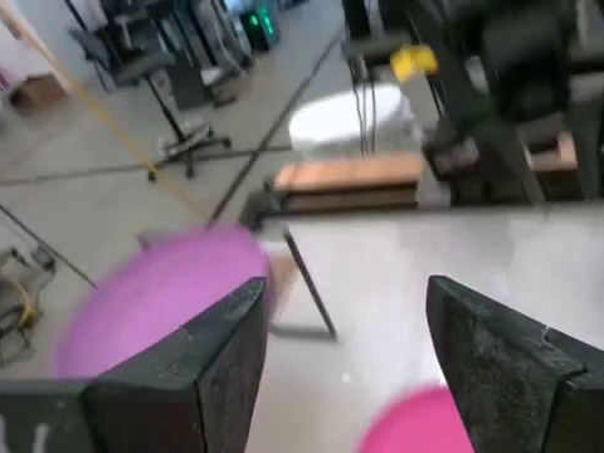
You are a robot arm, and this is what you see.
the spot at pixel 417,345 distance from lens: 18.2 inches
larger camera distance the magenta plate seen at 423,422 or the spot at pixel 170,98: the spot at pixel 170,98
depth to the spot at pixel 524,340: 2.6 inches
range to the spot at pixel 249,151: 110.7 inches
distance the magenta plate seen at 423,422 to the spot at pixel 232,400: 14.9 inches
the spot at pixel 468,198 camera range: 23.6 inches
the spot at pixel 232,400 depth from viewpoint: 2.9 inches
